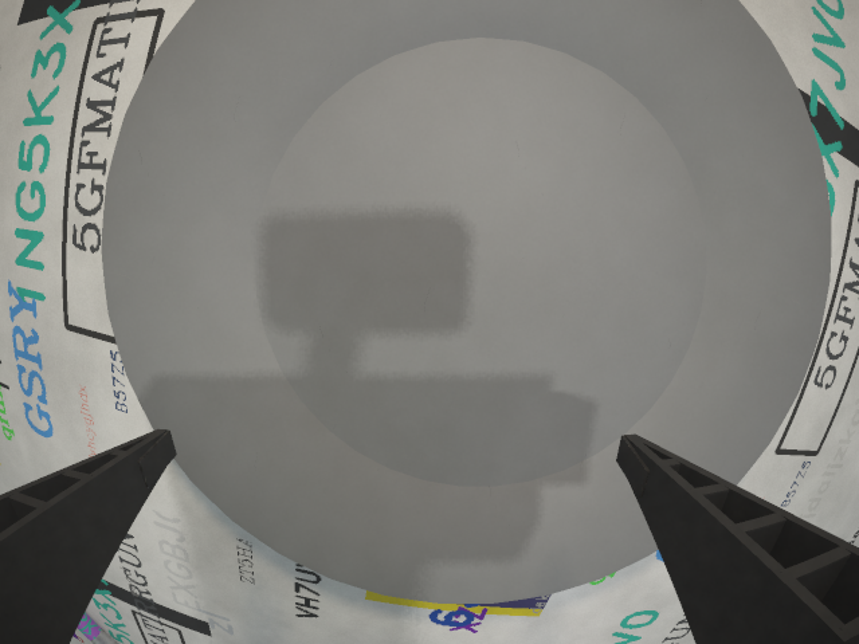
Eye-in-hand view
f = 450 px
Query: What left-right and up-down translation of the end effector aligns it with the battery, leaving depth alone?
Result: Left: 22.0 cm / down: 20.4 cm
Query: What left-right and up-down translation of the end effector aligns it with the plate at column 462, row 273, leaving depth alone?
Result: Right: 1.9 cm / up: 3.1 cm
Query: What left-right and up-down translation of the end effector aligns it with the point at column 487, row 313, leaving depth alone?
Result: Right: 2.6 cm / up: 1.9 cm
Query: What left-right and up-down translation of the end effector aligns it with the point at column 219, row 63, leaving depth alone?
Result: Left: 5.1 cm / up: 9.5 cm
